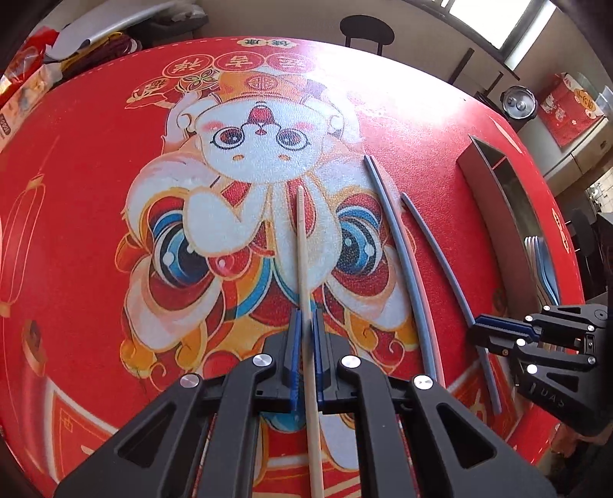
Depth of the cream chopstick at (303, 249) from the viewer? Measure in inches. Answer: The z-distance from the camera to the cream chopstick at (303, 249) is 5.8 inches.
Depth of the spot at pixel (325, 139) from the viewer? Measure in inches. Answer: The z-distance from the camera to the spot at pixel (325, 139) is 7.5 inches.
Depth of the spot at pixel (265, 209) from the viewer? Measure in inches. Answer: The z-distance from the camera to the spot at pixel (265, 209) is 6.1 inches.
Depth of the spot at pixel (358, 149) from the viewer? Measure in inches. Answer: The z-distance from the camera to the spot at pixel (358, 149) is 7.7 inches.
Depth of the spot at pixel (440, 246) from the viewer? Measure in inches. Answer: The z-distance from the camera to the spot at pixel (440, 246) is 6.8 inches.
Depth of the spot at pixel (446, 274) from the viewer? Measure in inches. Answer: The z-distance from the camera to the spot at pixel (446, 274) is 6.4 inches.
